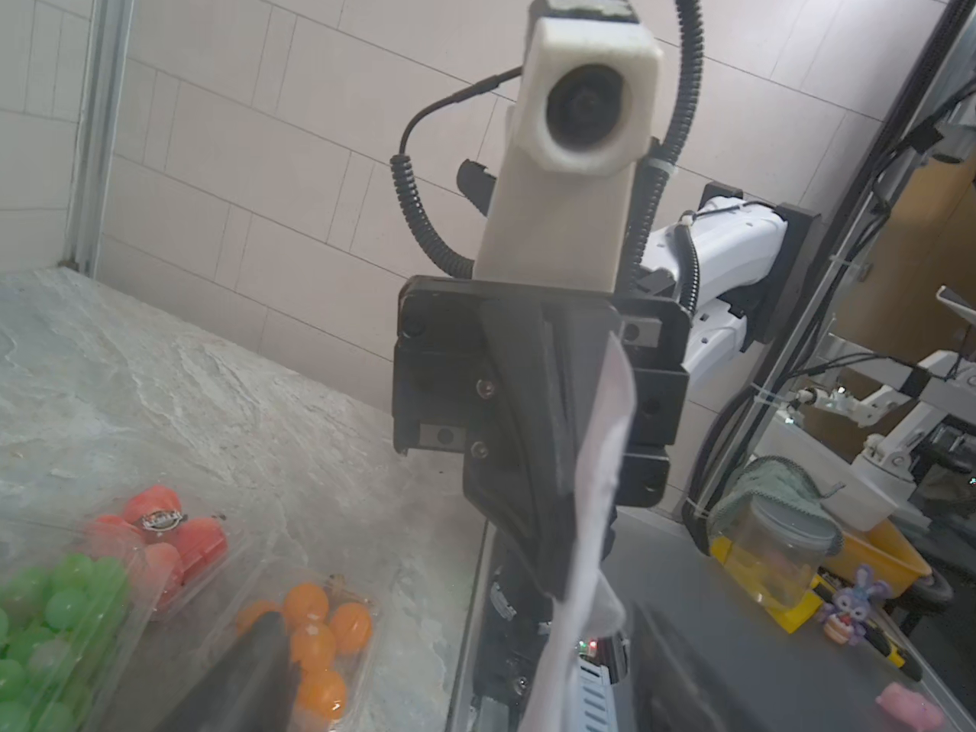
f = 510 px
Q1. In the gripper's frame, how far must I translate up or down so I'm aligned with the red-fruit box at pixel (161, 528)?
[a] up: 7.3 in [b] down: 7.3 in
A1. b

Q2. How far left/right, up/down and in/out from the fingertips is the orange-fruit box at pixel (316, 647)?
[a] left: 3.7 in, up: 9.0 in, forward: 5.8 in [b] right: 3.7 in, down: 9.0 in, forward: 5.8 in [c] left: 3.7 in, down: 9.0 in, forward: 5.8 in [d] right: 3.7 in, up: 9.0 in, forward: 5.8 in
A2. c

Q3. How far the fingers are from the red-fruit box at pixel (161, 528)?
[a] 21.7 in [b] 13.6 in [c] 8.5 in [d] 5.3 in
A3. b

